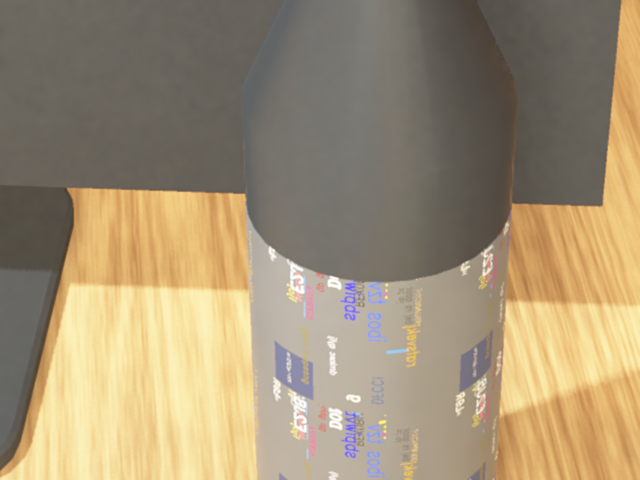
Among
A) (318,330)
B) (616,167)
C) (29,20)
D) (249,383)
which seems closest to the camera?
(318,330)

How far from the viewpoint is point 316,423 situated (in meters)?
0.64

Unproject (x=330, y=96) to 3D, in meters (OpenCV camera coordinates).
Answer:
(0.003, -0.037, 0.572)

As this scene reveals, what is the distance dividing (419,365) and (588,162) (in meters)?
0.14

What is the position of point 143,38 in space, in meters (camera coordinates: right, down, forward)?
(-0.058, -0.066, 0.716)

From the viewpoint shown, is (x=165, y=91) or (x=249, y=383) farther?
(x=249, y=383)

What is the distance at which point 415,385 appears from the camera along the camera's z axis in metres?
0.62

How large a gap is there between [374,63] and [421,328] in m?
0.08

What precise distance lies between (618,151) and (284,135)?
332mm

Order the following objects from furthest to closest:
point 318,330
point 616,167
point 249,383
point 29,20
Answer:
point 616,167 → point 249,383 → point 29,20 → point 318,330

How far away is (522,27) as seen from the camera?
0.70 m

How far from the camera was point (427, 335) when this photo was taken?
61.4 cm

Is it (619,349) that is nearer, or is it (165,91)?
(165,91)

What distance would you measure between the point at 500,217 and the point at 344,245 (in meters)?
0.05

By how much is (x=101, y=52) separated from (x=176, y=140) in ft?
0.14

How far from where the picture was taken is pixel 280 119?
1.911 feet

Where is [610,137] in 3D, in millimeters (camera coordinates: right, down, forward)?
(118, -42, 895)

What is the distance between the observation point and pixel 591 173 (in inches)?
29.08

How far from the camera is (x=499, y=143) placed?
0.59 m

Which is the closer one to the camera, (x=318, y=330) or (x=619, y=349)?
(x=318, y=330)

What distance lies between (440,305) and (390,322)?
0.048ft

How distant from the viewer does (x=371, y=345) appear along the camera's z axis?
24.14 inches

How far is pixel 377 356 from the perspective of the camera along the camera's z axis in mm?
616
